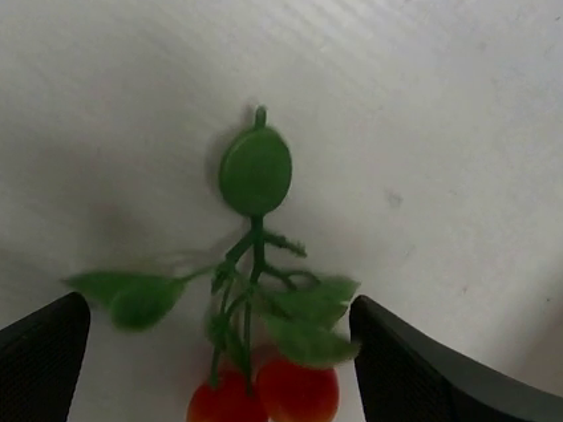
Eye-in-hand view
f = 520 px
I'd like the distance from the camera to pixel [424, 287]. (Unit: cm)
I'd estimate 16.3 cm.
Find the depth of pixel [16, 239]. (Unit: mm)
Close to 136 mm.
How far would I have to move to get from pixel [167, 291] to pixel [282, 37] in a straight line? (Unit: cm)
approx 7.3 cm
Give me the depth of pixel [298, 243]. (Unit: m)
I'd say 0.151 m.
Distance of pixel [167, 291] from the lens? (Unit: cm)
That's 14.2 cm.
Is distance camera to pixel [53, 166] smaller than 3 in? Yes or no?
no
